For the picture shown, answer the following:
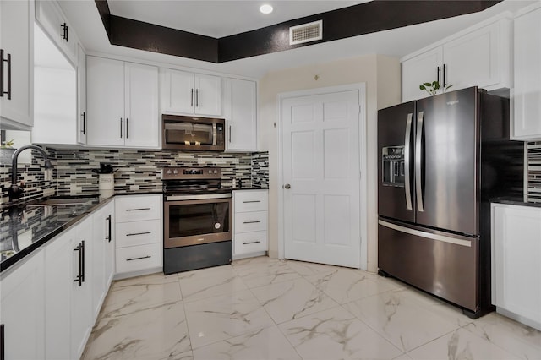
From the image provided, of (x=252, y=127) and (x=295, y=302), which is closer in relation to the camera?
(x=295, y=302)

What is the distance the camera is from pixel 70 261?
139cm

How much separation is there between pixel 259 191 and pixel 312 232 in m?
0.82

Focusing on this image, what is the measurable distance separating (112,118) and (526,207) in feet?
12.0

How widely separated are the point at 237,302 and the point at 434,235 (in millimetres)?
1737

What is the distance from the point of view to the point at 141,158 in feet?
11.0

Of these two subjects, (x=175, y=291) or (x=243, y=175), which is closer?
(x=175, y=291)

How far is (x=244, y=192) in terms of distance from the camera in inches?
134

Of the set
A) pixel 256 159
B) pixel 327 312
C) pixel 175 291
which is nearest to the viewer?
pixel 327 312

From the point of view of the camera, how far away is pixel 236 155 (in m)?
3.91

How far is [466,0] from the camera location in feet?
7.18

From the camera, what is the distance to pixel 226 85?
3477mm

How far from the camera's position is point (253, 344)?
1803mm

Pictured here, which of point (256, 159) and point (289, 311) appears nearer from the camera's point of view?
point (289, 311)

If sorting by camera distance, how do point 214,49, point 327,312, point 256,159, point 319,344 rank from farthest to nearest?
1. point 256,159
2. point 214,49
3. point 327,312
4. point 319,344

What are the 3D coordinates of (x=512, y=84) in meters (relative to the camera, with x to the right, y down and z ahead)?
(1.91, -0.75, 2.20)

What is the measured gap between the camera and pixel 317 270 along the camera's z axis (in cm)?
308

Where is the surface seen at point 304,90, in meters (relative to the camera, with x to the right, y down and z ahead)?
(0.40, -1.05, 3.28)

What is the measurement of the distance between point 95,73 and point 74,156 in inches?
36.6

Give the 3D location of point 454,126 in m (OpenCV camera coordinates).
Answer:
(1.42, -0.42, 2.16)

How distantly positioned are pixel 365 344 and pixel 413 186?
1.35 meters

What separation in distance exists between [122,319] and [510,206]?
9.77 ft

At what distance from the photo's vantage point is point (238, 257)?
135 inches
